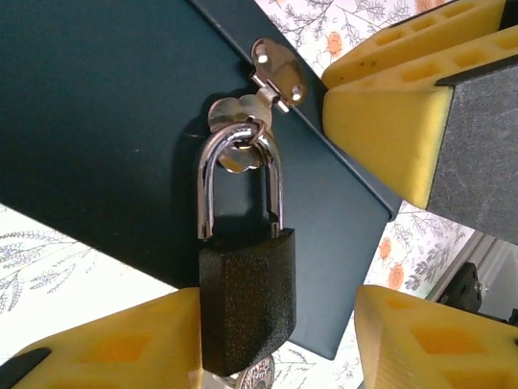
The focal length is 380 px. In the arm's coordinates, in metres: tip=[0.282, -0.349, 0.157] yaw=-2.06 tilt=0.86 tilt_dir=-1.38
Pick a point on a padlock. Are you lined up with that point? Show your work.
Padlock: at (247, 300)
Where the gripper would land, going straight down: (281, 302)
Offset right in the picture ≈ -0.011 m
Offset up in the picture ≈ 0.003 m
Picture right, in the arm's axes = (cos(yaw), sin(yaw)) = (cos(-2.06), sin(-2.06)) = (-0.470, -0.883)
Picture up, in the arm's axes = (-sin(yaw), cos(yaw)) = (0.883, -0.470)
Move = offset right × picture right + offset up × picture up = -0.011 × (-0.470, -0.883) + 0.003 × (0.883, -0.470) = (0.008, 0.008) m
Target = tip + move = (0.282, -0.349) + (0.008, 0.008) = (0.290, -0.341) m
Distance to move = √(0.008² + 0.008²) = 0.011 m
Lined up (within 0.02 m)? 0.011 < 0.02, so yes
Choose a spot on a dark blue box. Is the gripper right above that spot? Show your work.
Dark blue box: at (80, 79)
Where the gripper would land, going straight down: (281, 302)
Offset right in the picture ≈ -0.044 m
Offset up in the picture ≈ 0.051 m
Picture right, in the arm's axes = (cos(yaw), sin(yaw)) = (cos(-2.06), sin(-2.06)) = (-0.470, -0.883)
Picture up, in the arm's axes = (-sin(yaw), cos(yaw)) = (0.883, -0.470)
Move = offset right × picture right + offset up × picture up = -0.044 × (-0.470, -0.883) + 0.051 × (0.883, -0.470) = (0.066, 0.015) m
Target = tip + move = (0.282, -0.349) + (0.066, 0.015) = (0.348, -0.334) m
Distance to move = √(0.066² + 0.015²) = 0.068 m
Lined up (within 0.02 m)? 0.068 ≥ 0.02, so no
